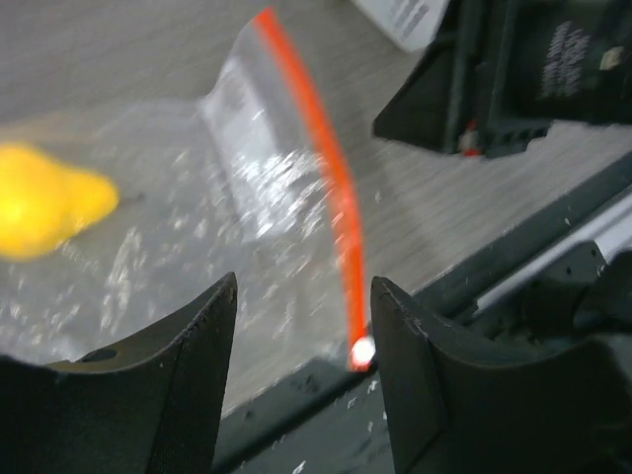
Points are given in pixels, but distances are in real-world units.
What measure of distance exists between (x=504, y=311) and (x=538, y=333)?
3.5 cm

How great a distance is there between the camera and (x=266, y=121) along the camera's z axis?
343mm

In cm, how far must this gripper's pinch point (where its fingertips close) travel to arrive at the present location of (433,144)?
13.5

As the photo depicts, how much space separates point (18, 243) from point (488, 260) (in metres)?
0.400

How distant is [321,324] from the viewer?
1.117 feet

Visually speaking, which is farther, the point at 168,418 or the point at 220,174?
the point at 220,174

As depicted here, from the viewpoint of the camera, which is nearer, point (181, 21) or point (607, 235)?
point (181, 21)

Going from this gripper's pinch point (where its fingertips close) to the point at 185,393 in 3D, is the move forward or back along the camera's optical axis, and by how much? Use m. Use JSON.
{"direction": "back", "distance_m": 0.062}

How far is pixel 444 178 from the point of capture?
1.269 feet

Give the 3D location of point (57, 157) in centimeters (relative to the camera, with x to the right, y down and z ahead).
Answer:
(-20.1, -6.3, 29.7)

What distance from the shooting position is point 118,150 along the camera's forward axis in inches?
12.16

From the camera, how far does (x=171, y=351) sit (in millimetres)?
79

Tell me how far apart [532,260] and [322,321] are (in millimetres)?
238

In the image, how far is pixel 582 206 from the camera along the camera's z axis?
1.443 ft

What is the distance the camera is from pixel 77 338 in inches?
11.39

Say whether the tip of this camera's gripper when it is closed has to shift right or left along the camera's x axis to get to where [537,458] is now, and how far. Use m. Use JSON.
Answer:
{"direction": "right", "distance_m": 0.033}

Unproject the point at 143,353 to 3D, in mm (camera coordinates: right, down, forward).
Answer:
(-34, 23, 76)

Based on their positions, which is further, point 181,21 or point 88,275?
point 181,21

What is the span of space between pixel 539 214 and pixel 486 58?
28.4 centimetres

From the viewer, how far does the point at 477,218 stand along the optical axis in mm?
393

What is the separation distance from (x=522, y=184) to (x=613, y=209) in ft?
0.427

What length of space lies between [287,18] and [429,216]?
22.9 centimetres

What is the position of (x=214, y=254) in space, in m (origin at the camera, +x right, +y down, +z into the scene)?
(-0.085, 0.013, 0.321)

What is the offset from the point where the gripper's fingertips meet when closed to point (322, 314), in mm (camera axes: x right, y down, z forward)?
(8, 48, 192)

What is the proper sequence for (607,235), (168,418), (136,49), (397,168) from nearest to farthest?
(168,418)
(136,49)
(397,168)
(607,235)

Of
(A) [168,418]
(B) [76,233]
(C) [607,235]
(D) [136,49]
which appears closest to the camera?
(A) [168,418]

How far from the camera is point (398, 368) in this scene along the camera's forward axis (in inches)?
4.51
